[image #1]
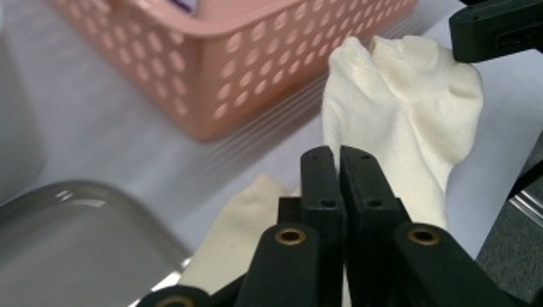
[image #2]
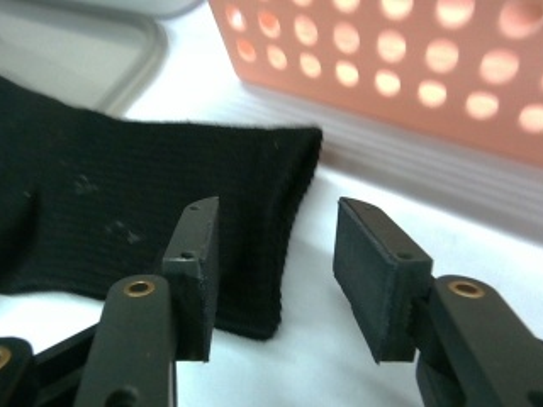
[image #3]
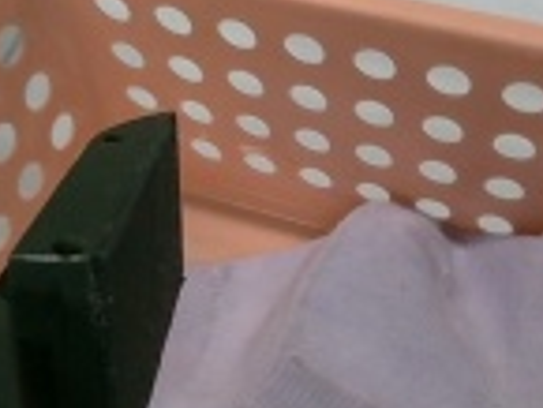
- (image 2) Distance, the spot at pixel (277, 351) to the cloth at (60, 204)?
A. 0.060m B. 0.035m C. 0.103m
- C
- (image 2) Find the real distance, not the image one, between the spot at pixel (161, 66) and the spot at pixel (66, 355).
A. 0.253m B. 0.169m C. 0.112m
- B
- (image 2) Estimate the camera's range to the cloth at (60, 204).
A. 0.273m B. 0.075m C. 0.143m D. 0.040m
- C
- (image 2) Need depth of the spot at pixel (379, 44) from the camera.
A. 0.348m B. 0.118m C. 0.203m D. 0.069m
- B
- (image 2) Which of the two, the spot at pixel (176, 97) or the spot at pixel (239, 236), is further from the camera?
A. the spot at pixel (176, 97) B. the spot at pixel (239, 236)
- A
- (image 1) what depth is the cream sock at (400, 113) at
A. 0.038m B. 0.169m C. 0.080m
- B
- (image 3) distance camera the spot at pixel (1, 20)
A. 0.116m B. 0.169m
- B
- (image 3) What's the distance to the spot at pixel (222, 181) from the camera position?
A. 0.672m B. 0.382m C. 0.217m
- C
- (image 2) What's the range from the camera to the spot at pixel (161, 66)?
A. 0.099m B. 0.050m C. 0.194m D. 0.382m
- C
